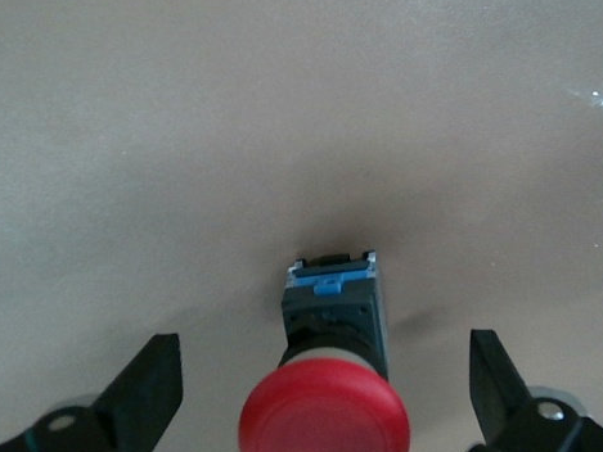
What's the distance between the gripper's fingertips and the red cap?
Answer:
Around 58 mm, I'd say.
